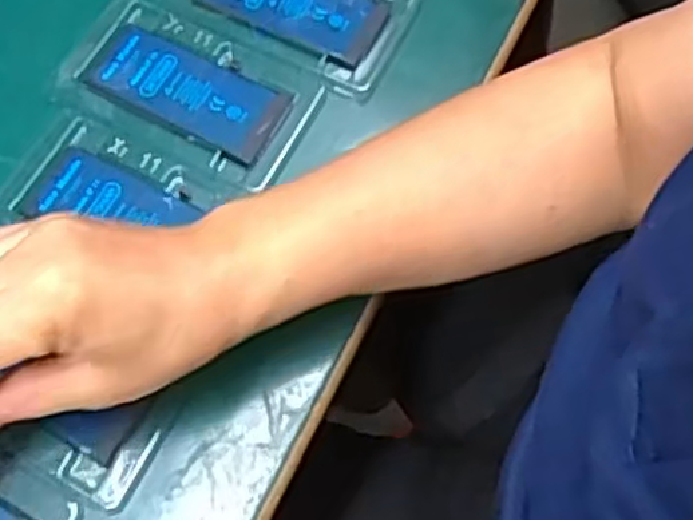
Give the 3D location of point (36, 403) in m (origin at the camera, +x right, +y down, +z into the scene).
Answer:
(-0.119, 0.054, 0.366)

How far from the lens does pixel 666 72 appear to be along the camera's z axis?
0.388m

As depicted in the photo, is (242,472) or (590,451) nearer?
(590,451)

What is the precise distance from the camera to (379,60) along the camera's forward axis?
1.590ft

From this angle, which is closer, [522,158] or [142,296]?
[142,296]

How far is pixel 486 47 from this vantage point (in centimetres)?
49.4

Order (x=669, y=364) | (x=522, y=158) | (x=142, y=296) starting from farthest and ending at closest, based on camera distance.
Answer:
(x=522, y=158) → (x=142, y=296) → (x=669, y=364)

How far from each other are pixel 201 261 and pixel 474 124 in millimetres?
134

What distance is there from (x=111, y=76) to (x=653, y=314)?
0.289 m

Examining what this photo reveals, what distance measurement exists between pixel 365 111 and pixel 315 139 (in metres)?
0.031

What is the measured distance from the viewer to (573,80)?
42.3cm

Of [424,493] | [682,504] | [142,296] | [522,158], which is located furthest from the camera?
[424,493]

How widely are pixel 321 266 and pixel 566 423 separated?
4.27 inches

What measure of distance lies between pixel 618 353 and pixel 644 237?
4.6 cm

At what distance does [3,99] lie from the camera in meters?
0.468

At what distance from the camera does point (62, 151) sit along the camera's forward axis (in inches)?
18.04

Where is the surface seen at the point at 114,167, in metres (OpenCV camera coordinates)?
(-0.114, -0.045, 0.452)

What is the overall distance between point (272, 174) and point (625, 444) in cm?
21.3

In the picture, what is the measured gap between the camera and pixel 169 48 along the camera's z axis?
0.480m

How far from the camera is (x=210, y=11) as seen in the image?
0.490m

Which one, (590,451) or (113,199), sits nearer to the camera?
(590,451)

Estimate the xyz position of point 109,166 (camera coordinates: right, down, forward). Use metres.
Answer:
(-0.116, -0.046, 0.453)

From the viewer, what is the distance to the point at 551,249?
0.437 meters
